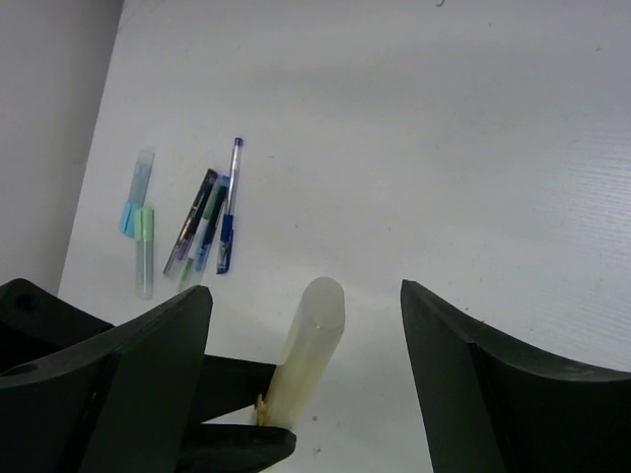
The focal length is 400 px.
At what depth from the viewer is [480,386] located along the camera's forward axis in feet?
0.254

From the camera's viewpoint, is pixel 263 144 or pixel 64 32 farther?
pixel 64 32

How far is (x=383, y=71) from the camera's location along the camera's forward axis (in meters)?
0.342

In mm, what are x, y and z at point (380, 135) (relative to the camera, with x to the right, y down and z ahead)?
(55, -85, 338)

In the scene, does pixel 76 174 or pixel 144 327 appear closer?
pixel 144 327

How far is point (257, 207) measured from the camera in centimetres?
41.3

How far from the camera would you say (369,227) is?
1.104 ft

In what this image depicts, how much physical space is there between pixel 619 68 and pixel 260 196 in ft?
0.997

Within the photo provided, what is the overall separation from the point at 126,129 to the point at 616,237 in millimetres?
591

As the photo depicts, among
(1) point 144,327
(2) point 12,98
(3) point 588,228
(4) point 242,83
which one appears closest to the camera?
(1) point 144,327

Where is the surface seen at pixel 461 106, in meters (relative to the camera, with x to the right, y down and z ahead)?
(0.110, -0.098, 0.301)

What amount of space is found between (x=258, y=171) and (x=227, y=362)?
10.74 inches

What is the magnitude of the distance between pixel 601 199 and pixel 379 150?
16.2 centimetres

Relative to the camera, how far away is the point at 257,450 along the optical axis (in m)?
0.152

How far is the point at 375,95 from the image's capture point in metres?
0.345

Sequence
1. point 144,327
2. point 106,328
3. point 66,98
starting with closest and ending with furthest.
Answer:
point 144,327
point 106,328
point 66,98

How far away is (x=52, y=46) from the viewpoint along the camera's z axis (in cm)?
62.8

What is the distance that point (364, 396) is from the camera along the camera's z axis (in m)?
0.324

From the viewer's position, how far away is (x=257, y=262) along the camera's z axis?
0.406 meters

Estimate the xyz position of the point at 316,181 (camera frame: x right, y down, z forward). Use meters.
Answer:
(0.001, -0.051, 0.373)

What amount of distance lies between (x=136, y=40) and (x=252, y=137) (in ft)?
1.024

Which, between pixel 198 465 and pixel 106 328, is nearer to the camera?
pixel 198 465

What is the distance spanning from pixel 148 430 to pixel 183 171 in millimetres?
433
